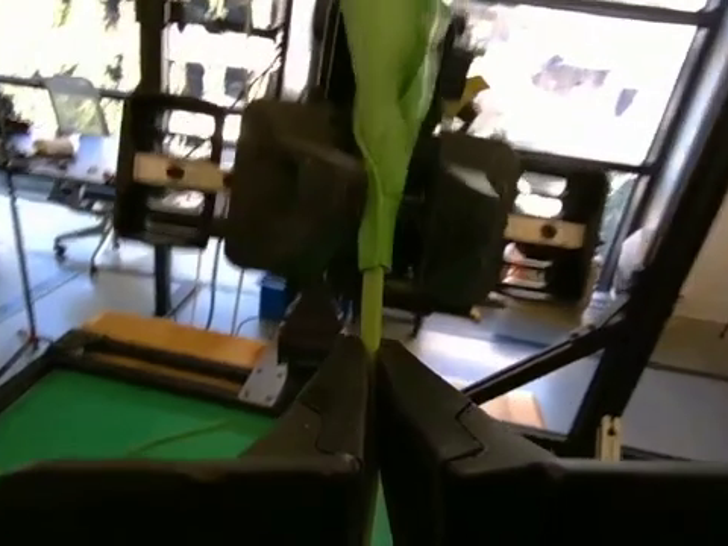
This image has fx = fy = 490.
Camera-to-pixel [106, 419] range?
A) 0.60 metres B) 0.31 metres
A
Camera-to-pixel [269, 260] range?
A) 0.16 metres B) 0.07 metres
A
Camera-to-pixel [554, 82] range?
A) 5.58 metres B) 2.02 metres C) 9.26 metres D) 3.36 metres
D
Camera-to-pixel [665, 76] range?
A) 3.32 metres B) 1.82 metres
A
Camera-to-pixel [26, 319] range?
A) 3.87 metres B) 1.27 metres C) 2.22 metres
C
Camera-to-pixel [715, 331] range?
A) 15.58 metres B) 9.57 metres C) 5.88 metres D) 3.61 metres
D
Range to pixel [322, 128]?
A) 0.63 metres B) 0.31 metres C) 0.15 metres D) 0.07 metres
C
